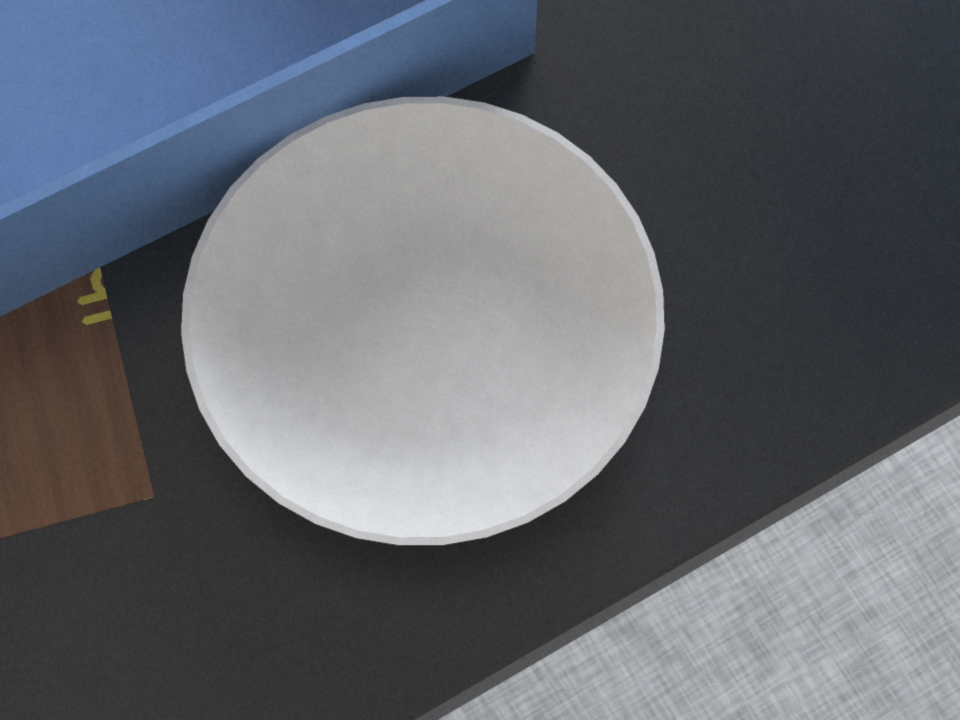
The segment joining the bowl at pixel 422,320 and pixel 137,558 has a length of 14.6 centimeters.
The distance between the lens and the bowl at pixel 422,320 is 83.0 centimeters.
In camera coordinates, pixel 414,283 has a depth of 83.6 centimeters.
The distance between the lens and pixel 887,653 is 169.8 centimeters.
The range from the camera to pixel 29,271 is 81.6 centimeters.
